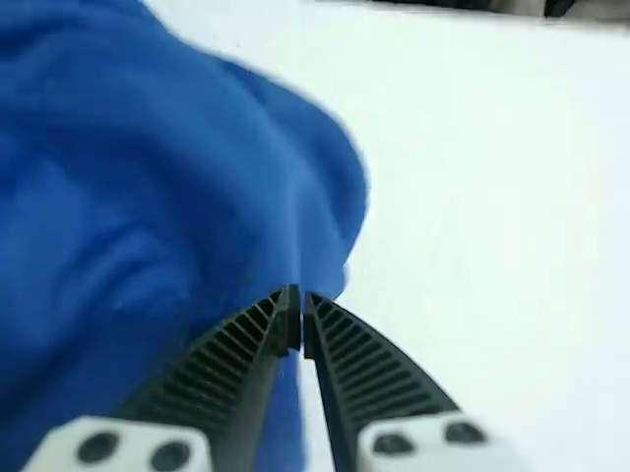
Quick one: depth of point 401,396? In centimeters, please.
9 centimeters

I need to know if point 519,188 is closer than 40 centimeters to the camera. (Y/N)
Y

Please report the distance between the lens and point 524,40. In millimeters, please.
407 millimeters

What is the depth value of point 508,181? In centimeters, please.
30 centimeters

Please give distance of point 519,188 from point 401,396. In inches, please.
10 inches

